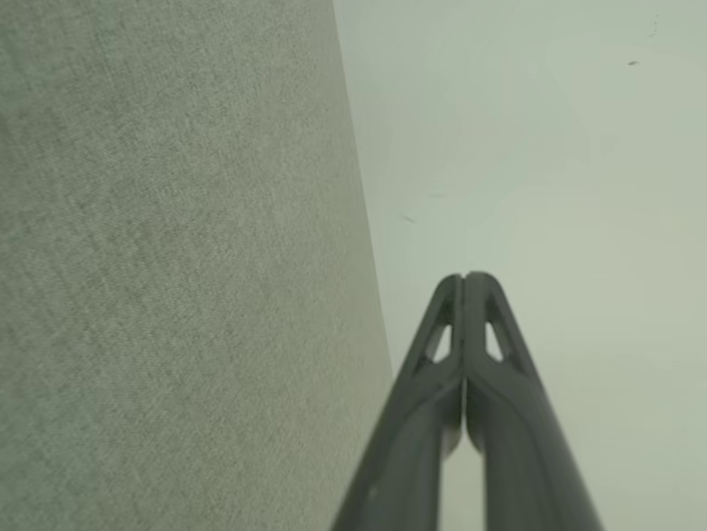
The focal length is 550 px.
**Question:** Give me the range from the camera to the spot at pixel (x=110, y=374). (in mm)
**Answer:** 206 millimeters

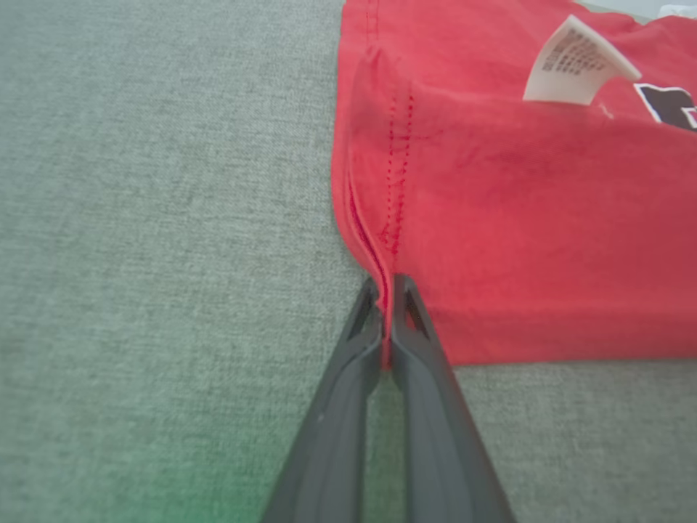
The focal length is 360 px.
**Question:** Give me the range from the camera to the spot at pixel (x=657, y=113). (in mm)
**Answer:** 155 millimeters

